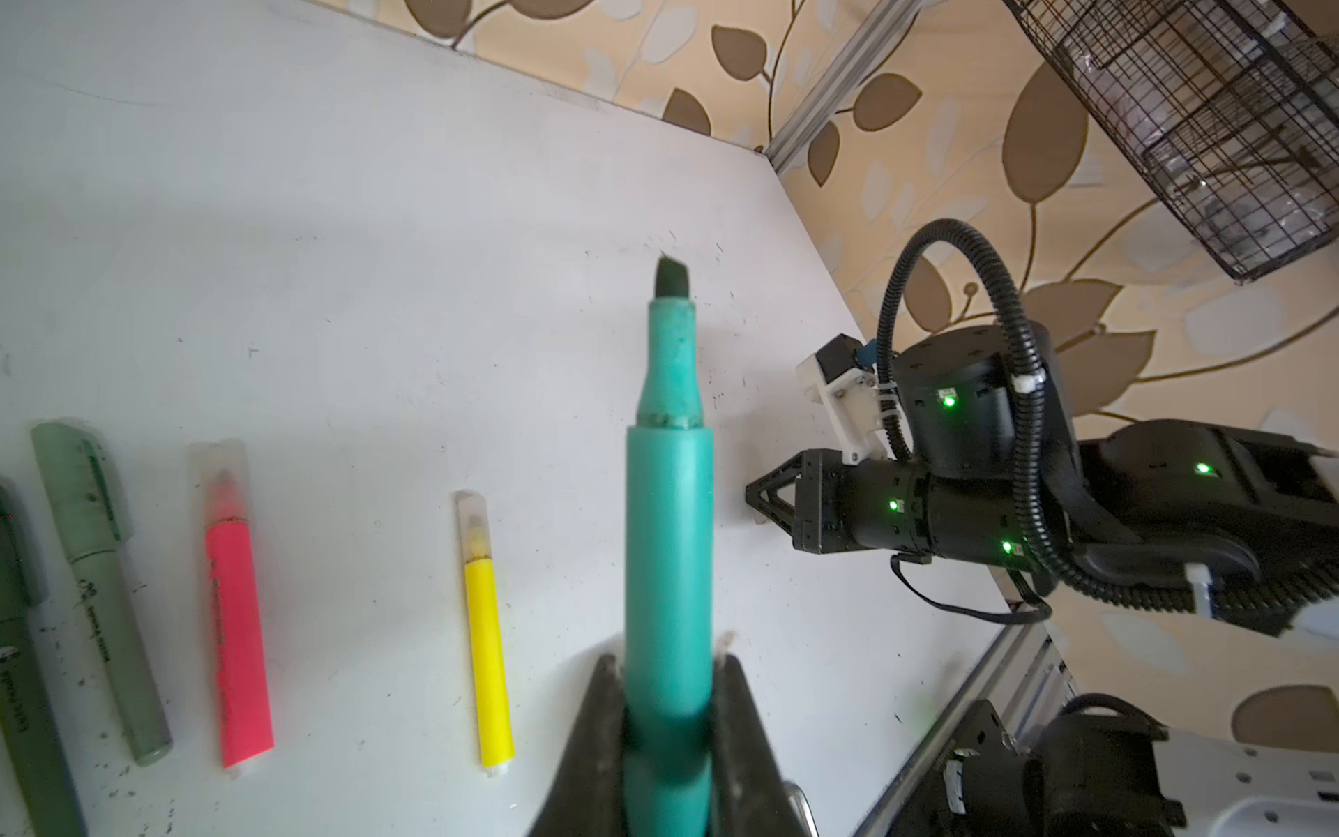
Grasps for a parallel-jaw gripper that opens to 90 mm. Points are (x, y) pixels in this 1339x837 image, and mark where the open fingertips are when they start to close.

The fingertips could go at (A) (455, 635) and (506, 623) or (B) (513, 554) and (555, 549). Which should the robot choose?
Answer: A

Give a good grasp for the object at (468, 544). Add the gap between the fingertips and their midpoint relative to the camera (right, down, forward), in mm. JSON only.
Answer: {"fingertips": [[445, 627], [514, 611]], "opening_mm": 36, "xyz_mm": [-104, 104, 258]}

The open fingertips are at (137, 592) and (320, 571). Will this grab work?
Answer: Yes

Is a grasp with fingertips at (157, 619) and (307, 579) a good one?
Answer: Yes

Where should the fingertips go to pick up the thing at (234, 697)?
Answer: [[179, 619], [292, 587]]

